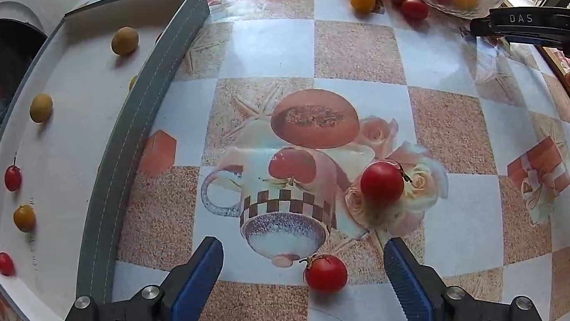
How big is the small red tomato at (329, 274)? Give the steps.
Real size ≈ 2.1 cm
Edge pixels: (304, 274), (348, 274)
Size in the image = 348 − 304 = 44 px
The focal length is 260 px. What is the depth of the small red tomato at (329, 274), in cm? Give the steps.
Depth = focal length × real size / size in the image = 260 × 2.1 / 44 = 12.4 cm
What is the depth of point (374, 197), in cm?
12.5
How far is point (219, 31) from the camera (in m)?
0.18
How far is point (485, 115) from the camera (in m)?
0.16
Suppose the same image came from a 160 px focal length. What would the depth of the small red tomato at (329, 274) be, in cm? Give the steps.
Depth = focal length × real size / size in the image = 160 × 2.1 / 44 = 7.6 cm
